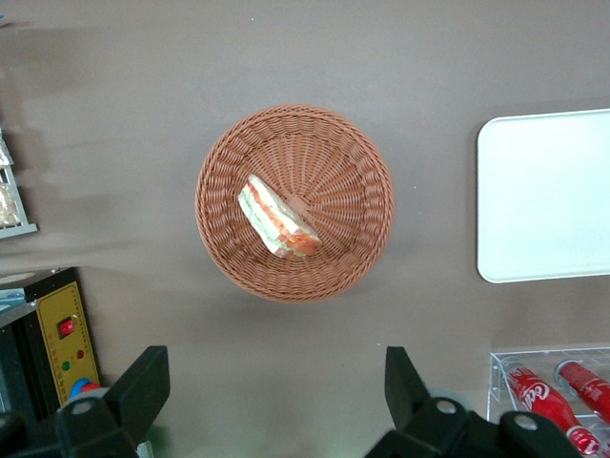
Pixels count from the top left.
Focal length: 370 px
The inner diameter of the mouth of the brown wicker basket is 0.28 m.
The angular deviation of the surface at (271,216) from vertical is 44 degrees.
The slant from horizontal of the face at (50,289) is 89 degrees.
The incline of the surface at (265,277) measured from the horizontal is 50 degrees.
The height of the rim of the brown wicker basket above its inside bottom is 0.04 m.
